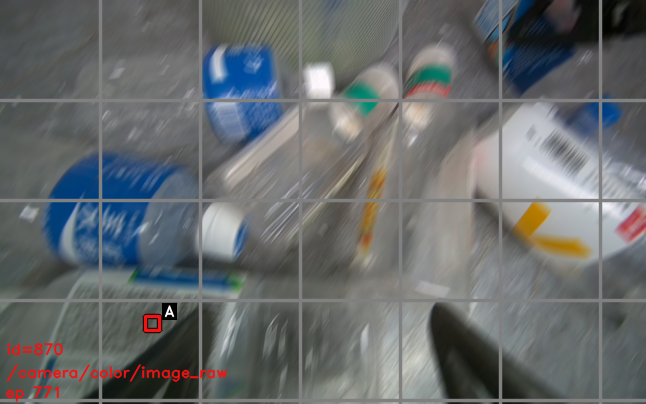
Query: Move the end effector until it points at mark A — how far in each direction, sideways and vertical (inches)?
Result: Left by 2.8 inches, down by 0.1 inches
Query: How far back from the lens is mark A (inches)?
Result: 3.8 inches
